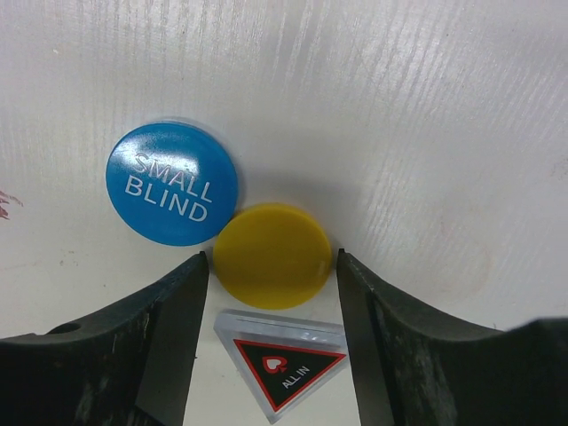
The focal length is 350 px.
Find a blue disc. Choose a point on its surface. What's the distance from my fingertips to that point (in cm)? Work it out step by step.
Where the fingertips would meet: at (272, 261), depth: about 14.9 cm
Blue disc: at (172, 185), depth: about 13.3 cm
Forward = object depth - fingertip depth = 13.3 - 14.9 = -1.6 cm
Right of the fingertips: about -3.7 cm
Down from the fingertips: about -3.1 cm
Distance = sqrt(forward^2 + right^2 + down^2) = sqrt((-1.6)^2 + (-3.7)^2 + (-3.1)^2) = 5.1 cm
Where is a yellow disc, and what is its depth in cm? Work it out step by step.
Location: (272, 250)
Edges: (234, 219), (311, 296)
Size in the image = sqrt((311 - 234)^2 + (296 - 219)^2) = 109 px
Physical size: about 4.8 cm
Distance = focal length * physical size / size in the image = 350 * 4.8 / 109 = 15.4 cm
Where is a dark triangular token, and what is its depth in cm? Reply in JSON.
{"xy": [285, 370], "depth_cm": 16.8}
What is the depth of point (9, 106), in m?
0.125
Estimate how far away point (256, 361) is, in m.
0.165
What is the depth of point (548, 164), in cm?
13.3
